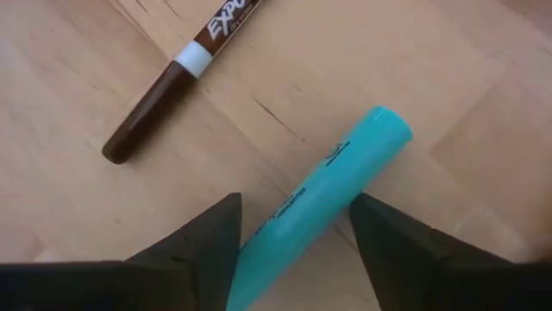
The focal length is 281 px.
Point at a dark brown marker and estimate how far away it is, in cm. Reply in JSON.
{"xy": [180, 74], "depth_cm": 10.9}
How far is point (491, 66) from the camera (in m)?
0.109
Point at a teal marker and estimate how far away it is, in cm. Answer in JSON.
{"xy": [319, 207], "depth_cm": 9.3}
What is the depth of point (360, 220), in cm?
9.9
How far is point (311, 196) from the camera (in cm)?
9.5
